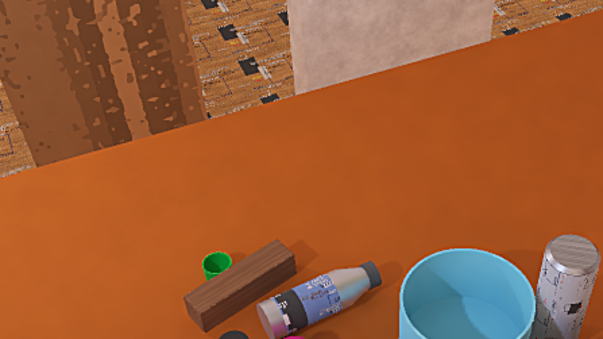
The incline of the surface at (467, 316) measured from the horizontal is 0°.
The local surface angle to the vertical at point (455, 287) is 0°.
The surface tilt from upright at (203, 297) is 90°.
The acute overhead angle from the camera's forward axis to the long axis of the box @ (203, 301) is 56°.
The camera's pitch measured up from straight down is 48°.
